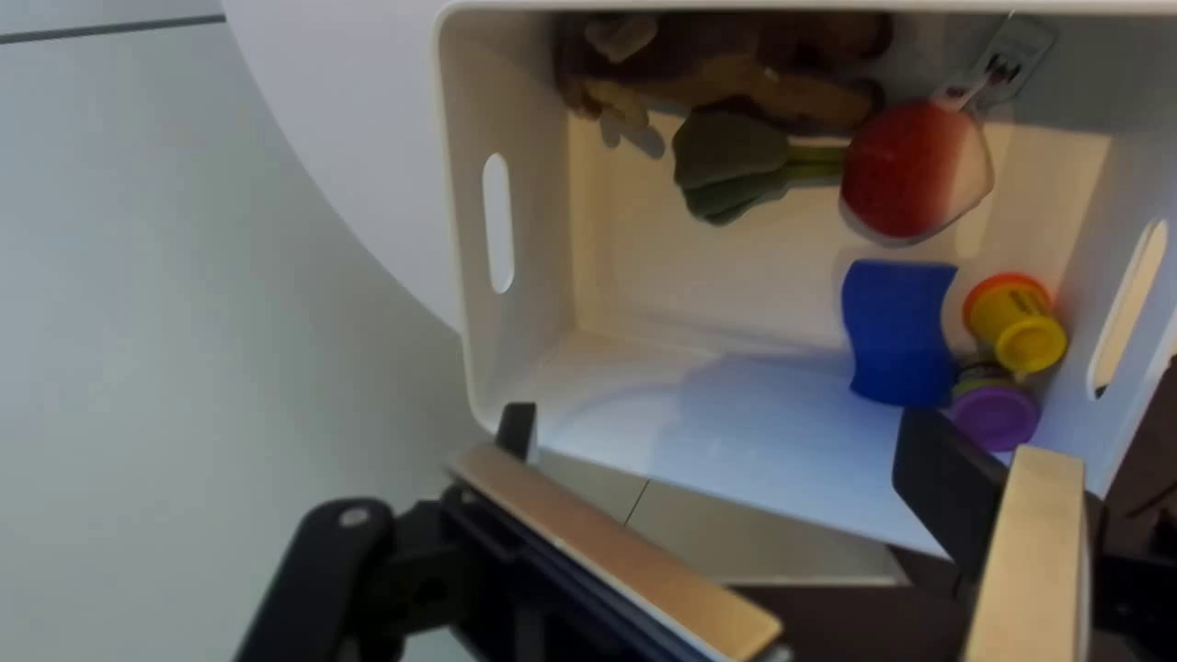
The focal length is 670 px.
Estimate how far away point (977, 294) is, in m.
0.46
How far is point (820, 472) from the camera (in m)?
0.47
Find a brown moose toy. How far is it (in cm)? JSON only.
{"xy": [725, 70], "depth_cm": 38.9}
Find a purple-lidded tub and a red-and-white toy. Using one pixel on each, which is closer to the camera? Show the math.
Purple-lidded tub: at (995, 416), depth ≈ 45.9 cm
Red-and-white toy: at (905, 170), depth ≈ 39.5 cm
Compare the depths: 39.5 < 45.9
Closer to the camera: red-and-white toy
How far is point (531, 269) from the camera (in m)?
0.53
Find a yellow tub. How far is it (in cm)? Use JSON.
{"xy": [1017, 322], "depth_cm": 42.0}
